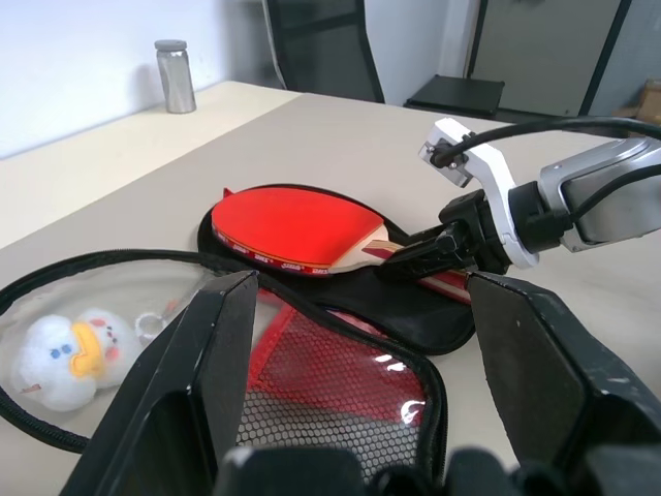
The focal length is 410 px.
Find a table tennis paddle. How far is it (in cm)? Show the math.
Pixel: (290, 240)
Opposite edges: (211, 211), (394, 251)
Size in the image = √((394 − 211)² + (251 − 211)²) = 187 px
Actual size ≈ 16.8 cm
Depth = focal length × actual size ÷ size in the image = 410 × 16.8 ÷ 187 = 36.8 cm
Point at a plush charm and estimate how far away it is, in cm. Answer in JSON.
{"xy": [67, 359], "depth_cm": 23.3}
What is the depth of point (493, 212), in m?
0.262
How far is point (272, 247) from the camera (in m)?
0.338
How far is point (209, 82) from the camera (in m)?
0.871
